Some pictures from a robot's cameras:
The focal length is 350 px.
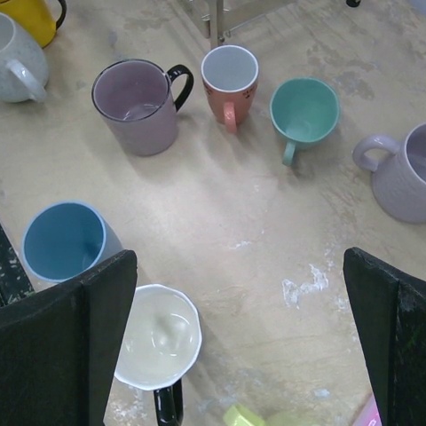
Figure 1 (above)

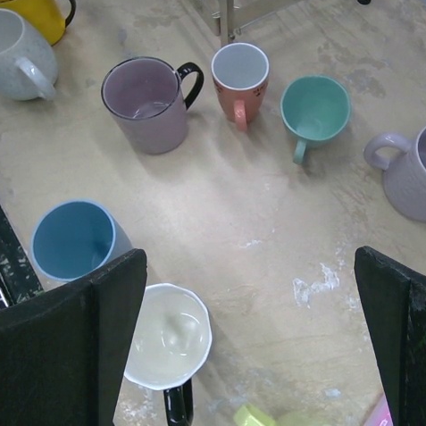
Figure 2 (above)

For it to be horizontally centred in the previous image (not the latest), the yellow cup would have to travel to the right.
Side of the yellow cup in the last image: left.
